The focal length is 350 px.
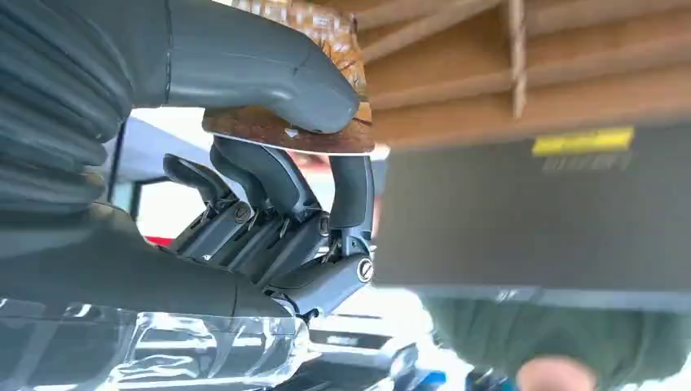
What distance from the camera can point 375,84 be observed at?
8.30 inches

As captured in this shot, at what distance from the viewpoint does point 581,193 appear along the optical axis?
0.271m

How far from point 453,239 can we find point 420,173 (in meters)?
0.071

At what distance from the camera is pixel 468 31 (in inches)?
7.28

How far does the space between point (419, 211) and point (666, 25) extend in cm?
19.4

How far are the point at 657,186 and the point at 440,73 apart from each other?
0.643 ft

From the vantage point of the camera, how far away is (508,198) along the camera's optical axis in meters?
0.287

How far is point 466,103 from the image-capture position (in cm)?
21.5

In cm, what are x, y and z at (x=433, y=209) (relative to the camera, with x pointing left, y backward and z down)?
(-7.5, -30.6, 1.0)

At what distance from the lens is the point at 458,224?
292 mm

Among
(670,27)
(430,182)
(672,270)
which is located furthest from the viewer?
(430,182)

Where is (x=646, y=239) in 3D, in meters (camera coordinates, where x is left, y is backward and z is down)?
(-0.208, -0.242, 0.028)

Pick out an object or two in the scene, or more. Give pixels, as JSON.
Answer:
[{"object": "card", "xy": [290, 134]}]

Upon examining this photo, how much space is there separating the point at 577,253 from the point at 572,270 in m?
0.013

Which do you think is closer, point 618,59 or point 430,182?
point 618,59

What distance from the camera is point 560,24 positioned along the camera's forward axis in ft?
0.562

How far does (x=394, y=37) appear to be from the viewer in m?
0.192

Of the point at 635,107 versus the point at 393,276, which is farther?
the point at 393,276
